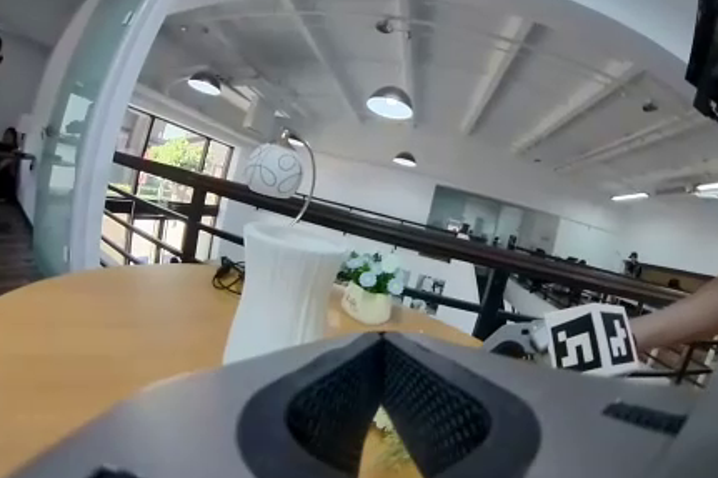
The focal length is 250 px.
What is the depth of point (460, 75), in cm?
357.9
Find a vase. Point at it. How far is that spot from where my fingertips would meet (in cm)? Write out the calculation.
Where the fingertips would meet: at (392, 327), depth ≈ 11.0 cm
Vase: at (285, 288), depth ≈ 15.7 cm
Ahead = object depth - fingertip depth = 15.7 - 11.0 = 4.7 cm
Right of the fingertips ≈ -6.7 cm
Down from the fingertips ≈ -0.3 cm
Distance = √(ahead² + right² + down²) = √(4.7² + (-6.7)² + (-0.3)²) = 8.2 cm
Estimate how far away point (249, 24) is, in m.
2.807
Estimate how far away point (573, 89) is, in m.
2.929
